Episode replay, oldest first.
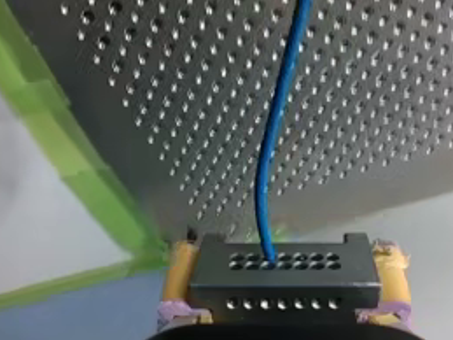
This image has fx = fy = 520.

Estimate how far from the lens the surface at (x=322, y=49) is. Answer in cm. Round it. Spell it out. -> Thirty-nine centimetres
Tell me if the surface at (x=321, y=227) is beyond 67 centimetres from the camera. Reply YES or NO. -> NO
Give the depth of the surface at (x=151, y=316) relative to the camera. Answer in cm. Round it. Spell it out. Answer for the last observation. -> Sixty-two centimetres
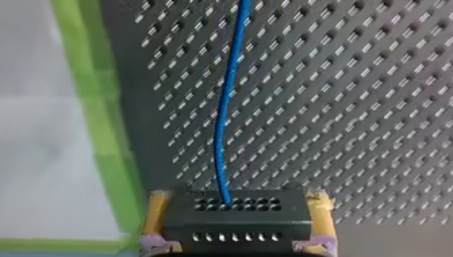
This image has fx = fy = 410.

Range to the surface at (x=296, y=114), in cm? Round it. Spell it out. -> Thirty-six centimetres
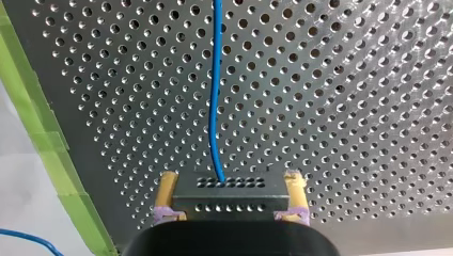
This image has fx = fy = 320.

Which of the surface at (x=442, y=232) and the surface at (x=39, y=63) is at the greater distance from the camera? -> The surface at (x=442, y=232)
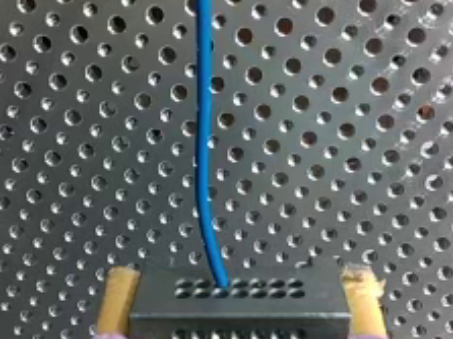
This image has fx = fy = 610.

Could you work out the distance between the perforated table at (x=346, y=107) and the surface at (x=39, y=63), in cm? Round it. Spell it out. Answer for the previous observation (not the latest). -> Thirty-two centimetres
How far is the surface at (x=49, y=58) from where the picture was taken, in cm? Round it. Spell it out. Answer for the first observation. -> Thirty-nine centimetres
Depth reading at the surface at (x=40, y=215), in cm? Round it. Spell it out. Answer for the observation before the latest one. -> Forty-four centimetres
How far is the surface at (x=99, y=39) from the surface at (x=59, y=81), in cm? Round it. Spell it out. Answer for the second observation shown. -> Six centimetres
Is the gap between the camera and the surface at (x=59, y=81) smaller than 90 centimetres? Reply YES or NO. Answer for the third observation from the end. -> YES
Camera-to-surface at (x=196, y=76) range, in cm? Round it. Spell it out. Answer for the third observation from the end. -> Thirty-six centimetres
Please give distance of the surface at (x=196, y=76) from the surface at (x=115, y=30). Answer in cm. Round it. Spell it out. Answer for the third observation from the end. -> Eight centimetres
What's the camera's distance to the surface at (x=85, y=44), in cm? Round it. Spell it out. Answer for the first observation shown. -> Thirty-eight centimetres
